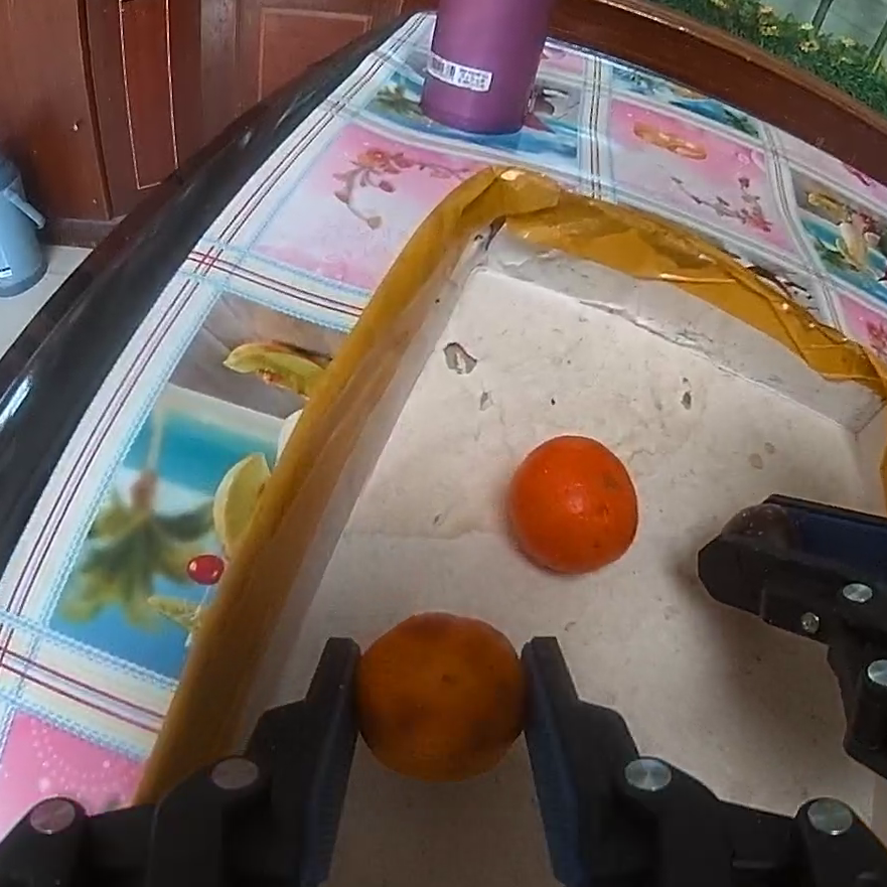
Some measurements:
Let's figure out how wide the dull orange mandarin seen at (573, 499) is. Roughly is fine.
About 3 cm.
Work out how far the dull orange mandarin seen at (573, 499) is from the camera's viewpoint. Roughly is fine.
15 cm from the camera.
